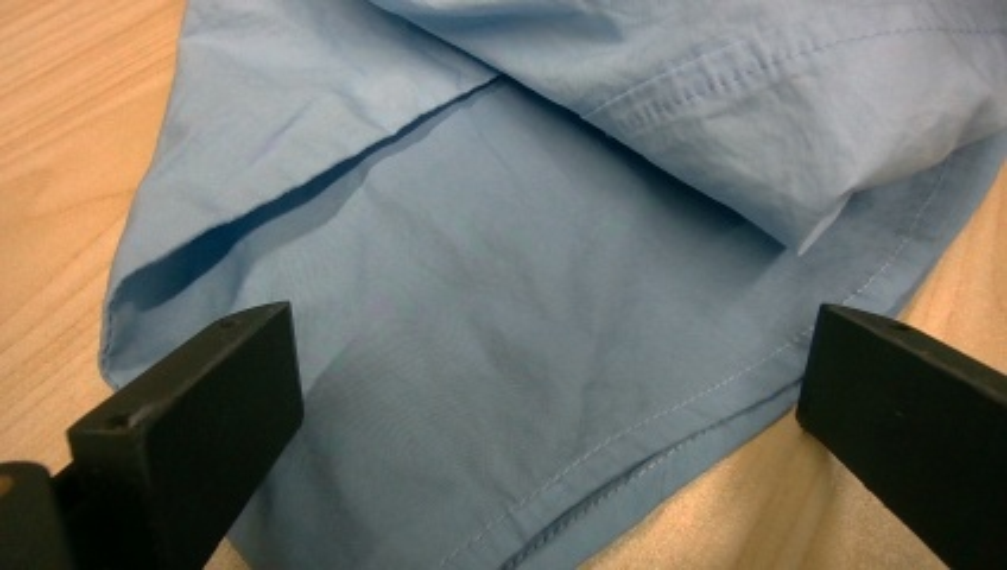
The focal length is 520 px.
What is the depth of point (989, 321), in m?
0.104
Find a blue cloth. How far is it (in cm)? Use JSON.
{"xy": [535, 295], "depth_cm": 10.5}
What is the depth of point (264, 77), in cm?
12.8
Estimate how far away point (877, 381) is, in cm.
7.1
